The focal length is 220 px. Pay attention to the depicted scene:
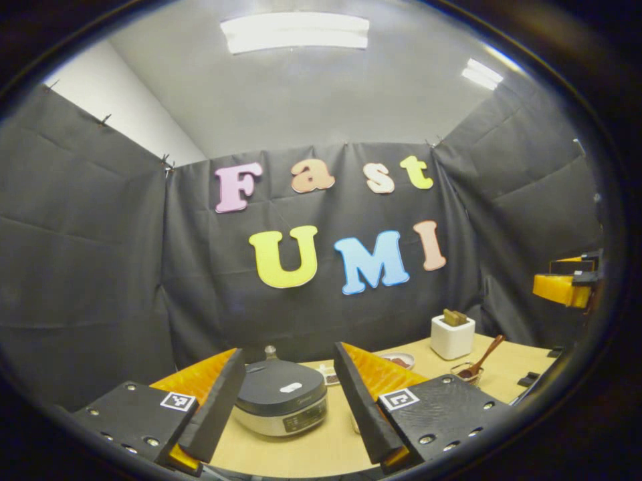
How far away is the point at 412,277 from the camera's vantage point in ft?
3.502

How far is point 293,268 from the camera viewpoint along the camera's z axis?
1.034m

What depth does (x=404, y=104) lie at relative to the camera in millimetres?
2059

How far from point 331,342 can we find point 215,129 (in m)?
3.210

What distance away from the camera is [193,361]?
0.822m

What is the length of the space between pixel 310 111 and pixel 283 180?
183.5cm

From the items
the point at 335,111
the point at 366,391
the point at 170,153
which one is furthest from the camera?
the point at 335,111

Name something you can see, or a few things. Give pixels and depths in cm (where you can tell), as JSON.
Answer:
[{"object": "white button", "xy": [290, 387], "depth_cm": 36.7}, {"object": "spoon", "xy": [493, 347]}]

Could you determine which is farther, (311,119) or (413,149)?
(311,119)

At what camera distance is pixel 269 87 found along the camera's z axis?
5.905 feet

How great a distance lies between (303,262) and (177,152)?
7.995 ft

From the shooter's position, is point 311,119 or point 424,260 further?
point 311,119

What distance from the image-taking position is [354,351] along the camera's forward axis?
0.134m

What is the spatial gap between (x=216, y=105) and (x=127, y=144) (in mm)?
1764

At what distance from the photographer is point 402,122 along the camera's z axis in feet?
7.957

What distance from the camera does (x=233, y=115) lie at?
2189 mm

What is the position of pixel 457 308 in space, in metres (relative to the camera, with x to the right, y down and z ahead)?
(0.840, 0.446, 1.034)

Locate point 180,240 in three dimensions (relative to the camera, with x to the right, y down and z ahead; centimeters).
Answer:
(-77.7, 0.0, 100.2)
